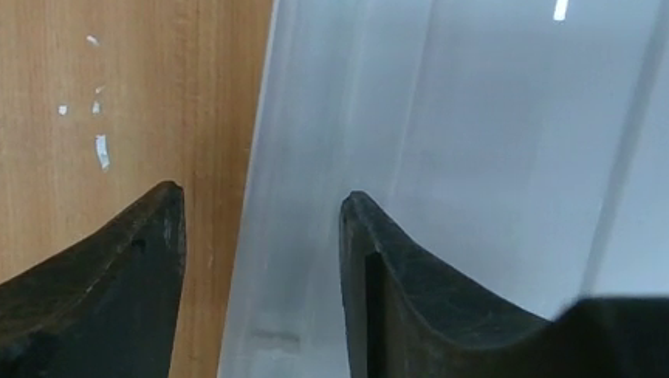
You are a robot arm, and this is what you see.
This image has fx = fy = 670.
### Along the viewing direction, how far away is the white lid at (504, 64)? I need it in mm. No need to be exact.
Roughly 156 mm from the viewpoint.

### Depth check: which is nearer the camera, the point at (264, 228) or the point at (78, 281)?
It looks like the point at (78, 281) is nearer.

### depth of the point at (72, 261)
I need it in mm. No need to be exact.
About 97 mm.

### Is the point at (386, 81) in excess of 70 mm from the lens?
yes

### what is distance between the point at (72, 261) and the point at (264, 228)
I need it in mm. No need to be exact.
Around 72 mm.

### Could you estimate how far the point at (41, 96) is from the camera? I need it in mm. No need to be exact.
Around 147 mm.

